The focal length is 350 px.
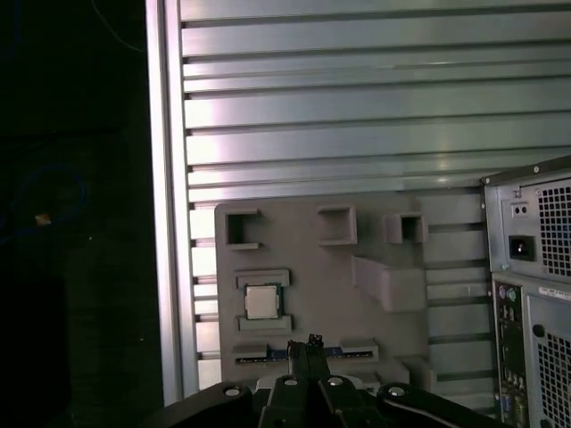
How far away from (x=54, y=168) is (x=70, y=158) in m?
0.065

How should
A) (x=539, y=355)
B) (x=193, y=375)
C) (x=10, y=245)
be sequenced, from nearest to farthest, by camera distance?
(x=539, y=355), (x=193, y=375), (x=10, y=245)

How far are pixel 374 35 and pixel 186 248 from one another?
31.1 cm

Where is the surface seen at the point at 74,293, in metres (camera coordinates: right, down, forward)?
(-0.727, 0.260, 1.202)

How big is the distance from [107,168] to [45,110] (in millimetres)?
302

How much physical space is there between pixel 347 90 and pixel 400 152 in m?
0.089

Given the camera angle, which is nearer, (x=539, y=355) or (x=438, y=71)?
(x=539, y=355)

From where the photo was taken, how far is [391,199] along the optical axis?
377mm

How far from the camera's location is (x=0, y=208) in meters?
1.206

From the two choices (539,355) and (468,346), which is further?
(468,346)

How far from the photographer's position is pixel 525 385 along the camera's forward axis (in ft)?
1.075

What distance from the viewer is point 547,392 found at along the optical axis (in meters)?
0.302

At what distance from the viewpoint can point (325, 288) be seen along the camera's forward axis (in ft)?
1.217

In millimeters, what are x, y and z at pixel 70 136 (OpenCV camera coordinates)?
(-754, -285, 1220)

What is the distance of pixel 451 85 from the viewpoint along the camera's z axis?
38.7cm

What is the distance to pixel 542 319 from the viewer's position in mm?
299

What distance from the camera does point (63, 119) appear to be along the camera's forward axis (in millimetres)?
1222

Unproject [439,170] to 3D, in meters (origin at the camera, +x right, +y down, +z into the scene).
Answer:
(0.168, -0.052, 0.384)

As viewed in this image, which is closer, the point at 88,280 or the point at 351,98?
the point at 351,98

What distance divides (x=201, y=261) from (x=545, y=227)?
1.082 ft

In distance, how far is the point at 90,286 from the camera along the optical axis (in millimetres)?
1205

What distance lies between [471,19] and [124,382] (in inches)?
53.26

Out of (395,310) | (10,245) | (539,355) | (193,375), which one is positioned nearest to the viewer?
(395,310)
